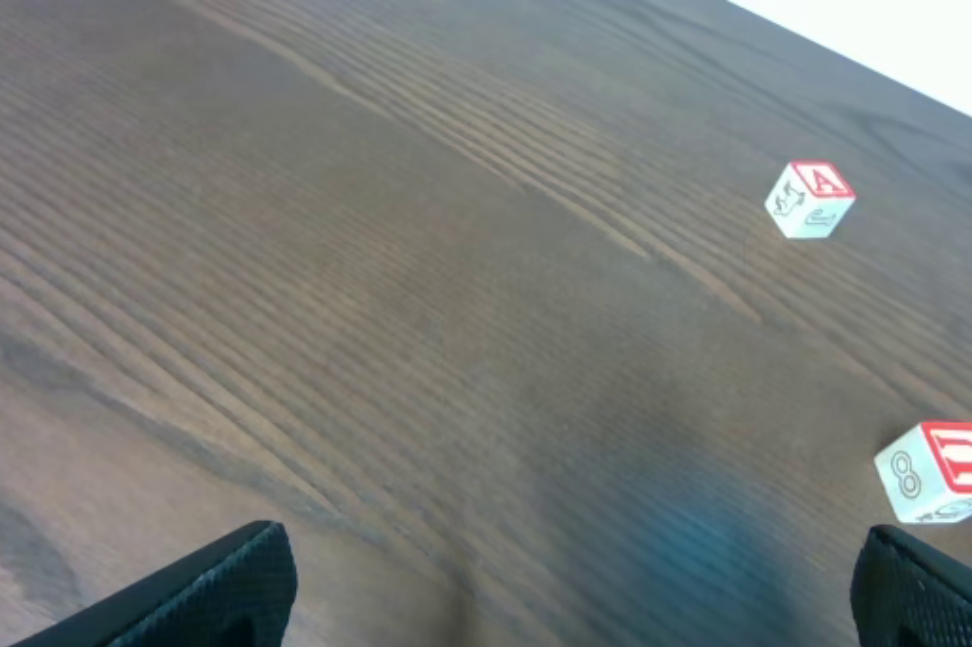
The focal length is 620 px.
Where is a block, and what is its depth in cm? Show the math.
Location: (938, 468)
Endpoints: (917, 427), (962, 517)
Span in the image = √((962 − 917)² + (517 − 427)²) = 101 px
True span ≈ 3.9 cm
Depth = focal length × true span / span in the image = 620 × 3.9 / 101 = 23.9 cm
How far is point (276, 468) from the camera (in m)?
0.201
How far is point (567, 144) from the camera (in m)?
0.347
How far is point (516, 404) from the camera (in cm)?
23.7
